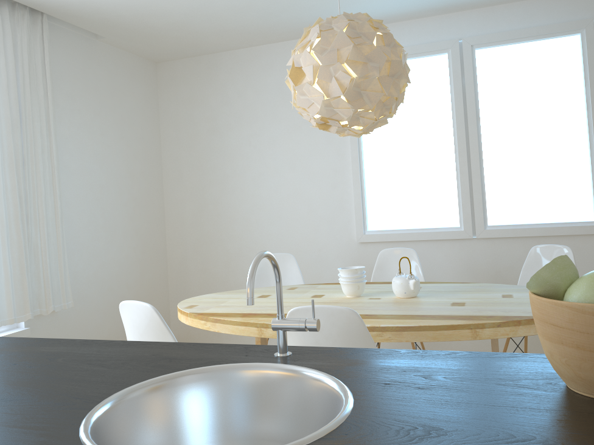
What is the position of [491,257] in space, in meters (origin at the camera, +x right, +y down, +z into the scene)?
(1.52, 0.27, 4.22)

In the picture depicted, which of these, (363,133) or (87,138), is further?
(87,138)

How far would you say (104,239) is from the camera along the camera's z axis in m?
4.38

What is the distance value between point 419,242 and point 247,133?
1.80 metres

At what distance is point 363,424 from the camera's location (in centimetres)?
74

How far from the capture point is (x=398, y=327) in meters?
2.24

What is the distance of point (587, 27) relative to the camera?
3.86 metres

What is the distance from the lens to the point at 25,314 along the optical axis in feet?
11.3

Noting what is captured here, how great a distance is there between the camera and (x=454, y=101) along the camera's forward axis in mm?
4196

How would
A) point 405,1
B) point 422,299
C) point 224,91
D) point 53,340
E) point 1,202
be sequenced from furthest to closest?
point 224,91 > point 405,1 > point 1,202 > point 422,299 > point 53,340

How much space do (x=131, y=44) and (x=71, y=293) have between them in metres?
2.13

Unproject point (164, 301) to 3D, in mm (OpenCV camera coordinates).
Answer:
(-1253, 739, 5138)

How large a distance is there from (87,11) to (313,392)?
3.63 meters

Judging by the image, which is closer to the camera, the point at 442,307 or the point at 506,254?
the point at 442,307

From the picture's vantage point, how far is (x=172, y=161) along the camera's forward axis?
5.14 metres

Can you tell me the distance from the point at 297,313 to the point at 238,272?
3126 millimetres

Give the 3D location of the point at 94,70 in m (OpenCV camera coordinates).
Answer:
(-1.65, -1.24, 4.31)

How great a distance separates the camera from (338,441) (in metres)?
0.69

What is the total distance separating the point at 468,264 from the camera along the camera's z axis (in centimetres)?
428

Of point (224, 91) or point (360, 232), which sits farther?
point (224, 91)

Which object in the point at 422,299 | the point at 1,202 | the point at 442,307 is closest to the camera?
the point at 442,307

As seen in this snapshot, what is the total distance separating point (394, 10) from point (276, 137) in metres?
1.46

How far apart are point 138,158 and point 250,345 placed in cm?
397
